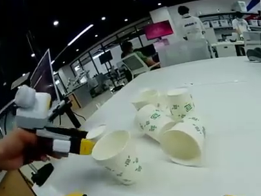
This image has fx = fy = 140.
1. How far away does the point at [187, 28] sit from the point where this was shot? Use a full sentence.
From where the picture was taken, the point at [187, 28] is about 7 ft away.
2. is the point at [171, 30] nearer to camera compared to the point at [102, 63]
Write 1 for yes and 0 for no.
1
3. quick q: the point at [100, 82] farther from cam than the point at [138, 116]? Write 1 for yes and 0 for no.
1
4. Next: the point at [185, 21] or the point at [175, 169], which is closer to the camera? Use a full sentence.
Weighing the point at [185, 21] against the point at [175, 169] for camera distance, the nearer is the point at [175, 169].
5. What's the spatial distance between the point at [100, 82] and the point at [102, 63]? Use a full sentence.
The Euclidean distance from the point at [100, 82] to the point at [102, 63] measures 4 ft.
